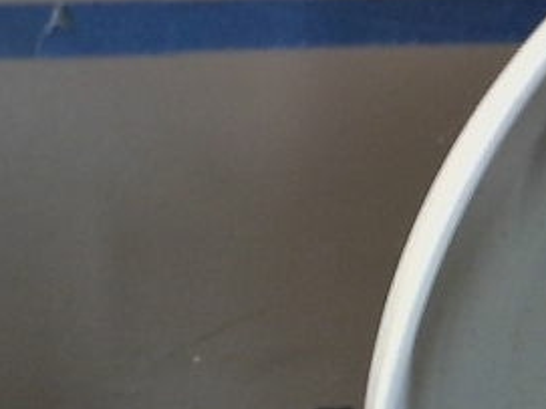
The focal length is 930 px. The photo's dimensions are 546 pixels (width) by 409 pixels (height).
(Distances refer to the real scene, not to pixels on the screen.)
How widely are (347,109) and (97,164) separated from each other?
1.99 inches

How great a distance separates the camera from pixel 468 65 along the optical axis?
0.189m

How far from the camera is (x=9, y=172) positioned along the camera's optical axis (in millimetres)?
178

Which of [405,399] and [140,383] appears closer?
[405,399]

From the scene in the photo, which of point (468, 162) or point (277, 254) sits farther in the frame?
point (277, 254)

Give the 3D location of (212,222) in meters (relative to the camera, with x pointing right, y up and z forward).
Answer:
(-0.012, -0.004, 0.189)

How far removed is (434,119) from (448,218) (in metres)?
0.043

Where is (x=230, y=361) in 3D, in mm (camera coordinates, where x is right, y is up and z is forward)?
(-9, -33, 198)

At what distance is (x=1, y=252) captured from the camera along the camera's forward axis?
0.182m

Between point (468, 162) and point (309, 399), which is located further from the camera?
point (309, 399)

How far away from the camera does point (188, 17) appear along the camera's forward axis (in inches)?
6.93

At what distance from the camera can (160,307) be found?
192 mm

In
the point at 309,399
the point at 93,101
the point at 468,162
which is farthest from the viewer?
the point at 309,399

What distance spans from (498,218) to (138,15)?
7.7 cm

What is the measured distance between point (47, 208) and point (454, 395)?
0.085 m

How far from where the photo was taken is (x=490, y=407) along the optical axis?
0.180 m

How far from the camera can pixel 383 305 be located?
0.658ft

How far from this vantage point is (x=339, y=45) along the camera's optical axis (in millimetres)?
183

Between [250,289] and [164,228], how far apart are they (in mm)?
22

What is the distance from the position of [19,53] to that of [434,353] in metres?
0.094

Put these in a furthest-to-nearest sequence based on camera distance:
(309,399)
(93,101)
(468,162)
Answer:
(309,399) → (93,101) → (468,162)

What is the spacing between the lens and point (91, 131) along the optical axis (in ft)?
0.587

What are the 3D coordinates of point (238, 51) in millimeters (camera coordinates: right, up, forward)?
(-7, 30, 180)
